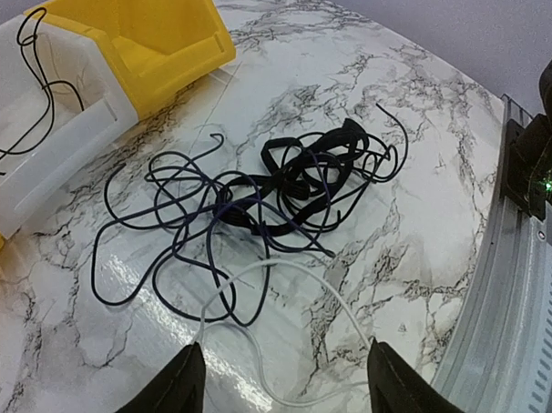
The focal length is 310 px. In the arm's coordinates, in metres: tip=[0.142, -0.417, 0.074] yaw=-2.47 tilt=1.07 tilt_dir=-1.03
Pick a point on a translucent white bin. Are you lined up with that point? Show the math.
Translucent white bin: pixel (72, 58)
Spot straight below the gripper: (260, 373)
Gap right in the picture ≈ -0.151 m
Gap up in the picture ≈ 0.170 m
Picture right, in the arm's axes = (cos(yaw), sin(yaw)) = (cos(-2.47), sin(-2.47)) = (-0.783, -0.622)
Picture up, in the arm's axes = (-sin(yaw), cos(yaw)) = (0.622, -0.783)
Move = gap right × picture right + gap up × picture up = -0.151 × (-0.783, -0.622) + 0.170 × (0.622, -0.783) = (0.224, -0.039) m
Target = tip + move = (0.142, -0.417) + (0.224, -0.039) = (0.366, -0.456) m
Distance to move = √(0.224² + (-0.039)²) = 0.227 m
Lined up (within 0.02 m)? 0.227 ≥ 0.02, so no
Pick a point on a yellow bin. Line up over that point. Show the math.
Yellow bin: pixel (161, 37)
Spot straight below the gripper: (260, 373)
Gap right in the picture ≈ -0.119 m
Gap up in the picture ≈ 0.290 m
Picture right, in the arm's axes = (cos(yaw), sin(yaw)) = (cos(-2.47), sin(-2.47)) = (-0.783, -0.622)
Picture up, in the arm's axes = (-sin(yaw), cos(yaw)) = (0.622, -0.783)
Move = gap right × picture right + gap up × picture up = -0.119 × (-0.783, -0.622) + 0.290 × (0.622, -0.783) = (0.274, -0.153) m
Target = tip + move = (0.142, -0.417) + (0.274, -0.153) = (0.416, -0.570) m
Distance to move = √(0.274² + (-0.153)²) = 0.314 m
Lined up already (within 0.02 m)? 0.314 ≥ 0.02, so no
